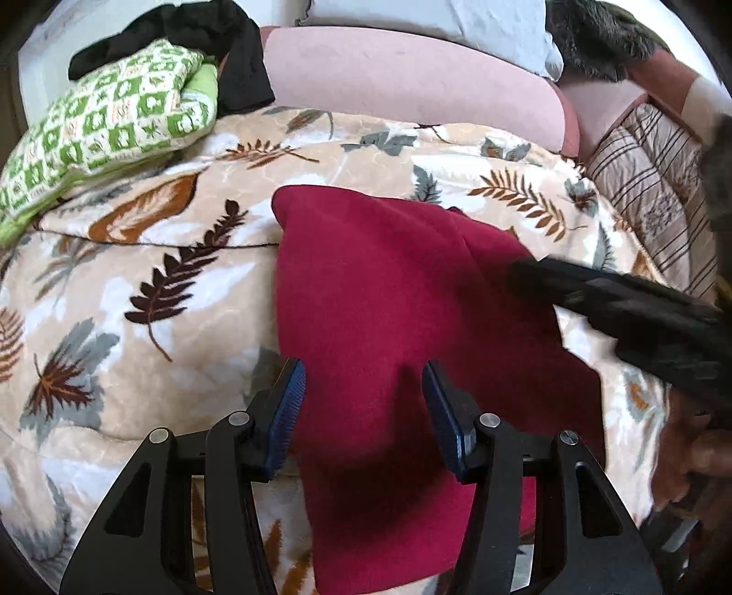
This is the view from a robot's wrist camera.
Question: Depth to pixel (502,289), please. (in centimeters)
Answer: ~15.8 cm

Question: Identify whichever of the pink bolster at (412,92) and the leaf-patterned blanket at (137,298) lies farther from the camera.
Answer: the pink bolster

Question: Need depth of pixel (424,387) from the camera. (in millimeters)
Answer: ~110 mm

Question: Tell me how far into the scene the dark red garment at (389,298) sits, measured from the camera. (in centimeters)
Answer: ~14.8 cm

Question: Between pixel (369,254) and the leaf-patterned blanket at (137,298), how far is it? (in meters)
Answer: ~0.207 m

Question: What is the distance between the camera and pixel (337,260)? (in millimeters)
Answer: ~156 mm

